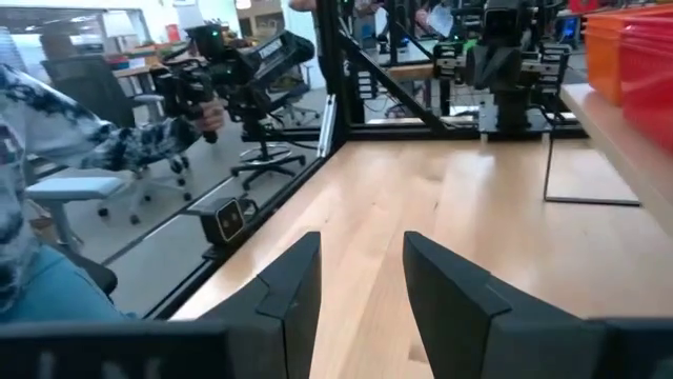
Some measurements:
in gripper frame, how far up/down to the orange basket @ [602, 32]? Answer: Up: 8.2 centimetres.
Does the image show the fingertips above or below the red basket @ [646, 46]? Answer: Below.
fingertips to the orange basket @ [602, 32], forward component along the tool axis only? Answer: 22.7 centimetres.
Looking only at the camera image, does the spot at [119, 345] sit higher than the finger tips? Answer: No.
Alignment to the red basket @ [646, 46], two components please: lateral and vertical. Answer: Right: 17.9 centimetres, up: 6.5 centimetres.
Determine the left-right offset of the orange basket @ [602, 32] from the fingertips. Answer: Right: 22.0 centimetres.
